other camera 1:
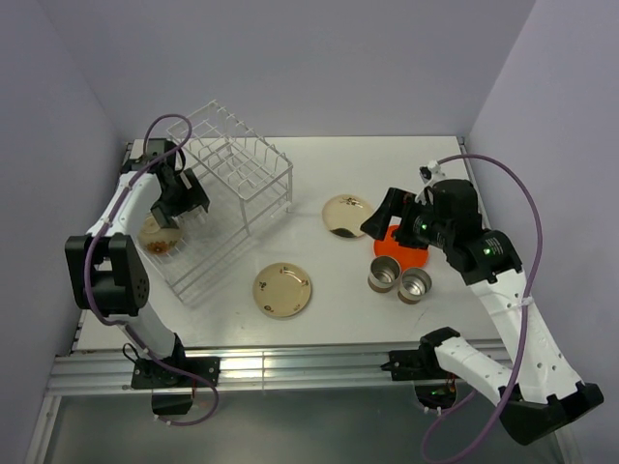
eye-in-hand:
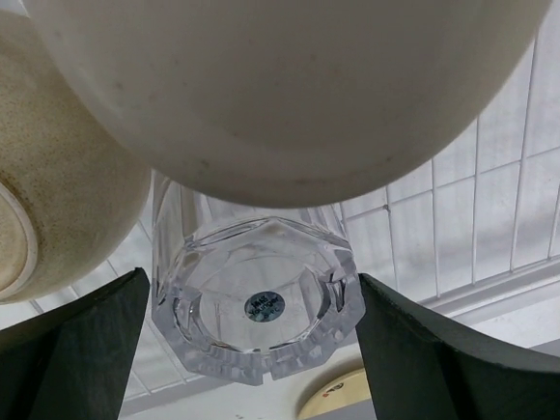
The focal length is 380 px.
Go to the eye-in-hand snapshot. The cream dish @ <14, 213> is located 82 mm from the end effector's fingertips.
